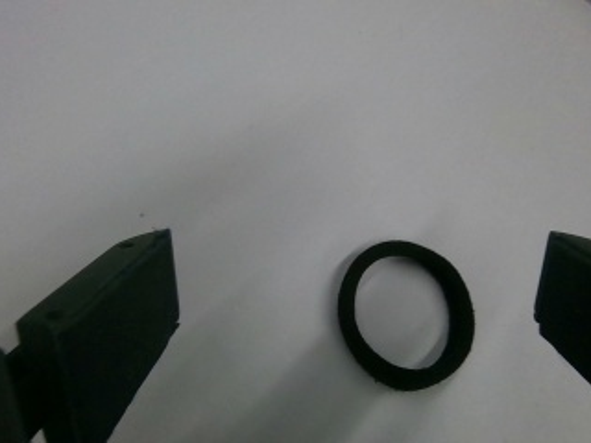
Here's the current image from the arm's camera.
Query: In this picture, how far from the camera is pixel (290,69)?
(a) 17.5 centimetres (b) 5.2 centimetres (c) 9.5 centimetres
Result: (a) 17.5 centimetres
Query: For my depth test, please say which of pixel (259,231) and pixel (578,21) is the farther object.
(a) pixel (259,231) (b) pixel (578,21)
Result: (b) pixel (578,21)
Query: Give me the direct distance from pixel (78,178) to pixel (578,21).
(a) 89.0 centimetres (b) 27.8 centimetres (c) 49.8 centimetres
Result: (b) 27.8 centimetres
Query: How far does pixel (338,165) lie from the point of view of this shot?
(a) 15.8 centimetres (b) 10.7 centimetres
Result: (a) 15.8 centimetres
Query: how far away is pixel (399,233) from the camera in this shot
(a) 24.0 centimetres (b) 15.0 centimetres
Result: (b) 15.0 centimetres
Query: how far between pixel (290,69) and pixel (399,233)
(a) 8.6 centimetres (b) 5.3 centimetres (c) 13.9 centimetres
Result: (a) 8.6 centimetres
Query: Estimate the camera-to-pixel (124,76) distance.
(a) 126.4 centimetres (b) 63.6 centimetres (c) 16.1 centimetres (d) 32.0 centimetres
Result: (c) 16.1 centimetres
